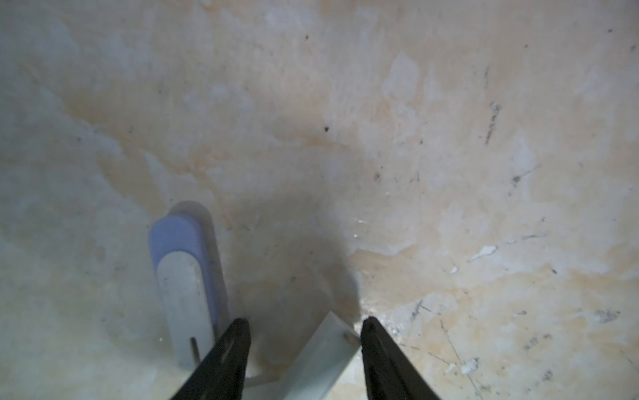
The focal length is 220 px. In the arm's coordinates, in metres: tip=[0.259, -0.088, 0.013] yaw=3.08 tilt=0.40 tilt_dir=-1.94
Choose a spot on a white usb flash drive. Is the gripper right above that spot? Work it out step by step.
White usb flash drive: at (325, 349)
Where the gripper would land: (310, 319)
Error right in the picture ≈ 0.005 m
Error up in the picture ≈ -0.008 m
Picture right, in the arm's axes = (cos(yaw), sin(yaw)) = (cos(3.08), sin(3.08)) = (-0.998, 0.062)
Picture up, in the arm's axes = (-sin(yaw), cos(yaw)) = (-0.062, -0.998)
Move = error right × picture right + error up × picture up = 0.005 × (-0.998, 0.062) + (-0.008) × (-0.062, -0.998) = (-0.004, 0.008) m
Target = tip + move = (0.259, -0.088) + (-0.004, 0.008) = (0.255, -0.080) m
Distance to move = √((-0.004)² + 0.008²) = 0.009 m
Lined up (within 0.02 m)? 0.009 < 0.02, so yes
